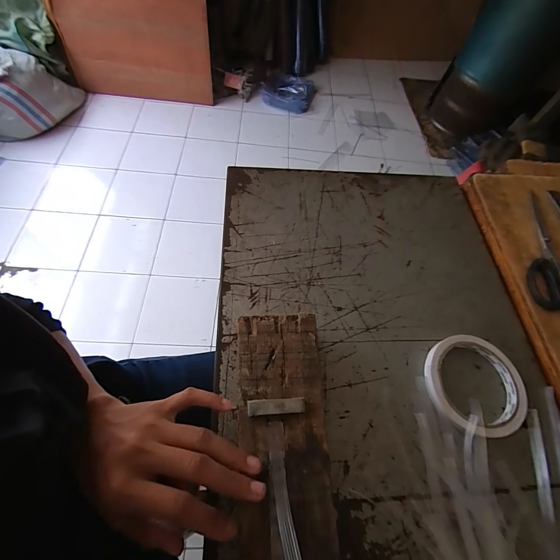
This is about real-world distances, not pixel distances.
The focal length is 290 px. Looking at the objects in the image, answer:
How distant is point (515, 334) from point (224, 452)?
0.340m

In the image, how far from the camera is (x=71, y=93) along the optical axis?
5.063 feet

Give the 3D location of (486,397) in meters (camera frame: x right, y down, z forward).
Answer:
(0.211, 0.120, 0.296)

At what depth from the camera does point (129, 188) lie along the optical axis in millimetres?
1594

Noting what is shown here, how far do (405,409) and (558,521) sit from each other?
0.149 meters

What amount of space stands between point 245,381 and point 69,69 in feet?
7.208

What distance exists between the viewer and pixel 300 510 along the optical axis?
0.660ft

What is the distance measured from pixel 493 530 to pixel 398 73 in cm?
257.8

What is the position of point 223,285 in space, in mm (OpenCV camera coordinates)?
(-64, 6, 328)

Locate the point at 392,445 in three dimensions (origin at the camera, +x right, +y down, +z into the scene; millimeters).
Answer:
(104, 152, 269)

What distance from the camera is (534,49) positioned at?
1.278m

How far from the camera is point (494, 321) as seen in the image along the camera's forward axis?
0.337 m

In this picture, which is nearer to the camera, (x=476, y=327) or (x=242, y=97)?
(x=476, y=327)

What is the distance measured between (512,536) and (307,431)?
0.654 ft

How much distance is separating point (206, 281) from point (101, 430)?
111.0 cm

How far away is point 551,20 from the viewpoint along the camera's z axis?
3.794 feet

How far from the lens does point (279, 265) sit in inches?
13.62

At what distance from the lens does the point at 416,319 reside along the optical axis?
13.04 inches

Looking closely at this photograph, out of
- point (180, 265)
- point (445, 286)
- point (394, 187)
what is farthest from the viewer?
point (180, 265)

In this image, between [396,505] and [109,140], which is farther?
[109,140]

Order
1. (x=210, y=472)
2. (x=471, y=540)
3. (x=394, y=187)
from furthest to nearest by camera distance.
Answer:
1. (x=394, y=187)
2. (x=471, y=540)
3. (x=210, y=472)

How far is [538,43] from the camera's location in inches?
49.46
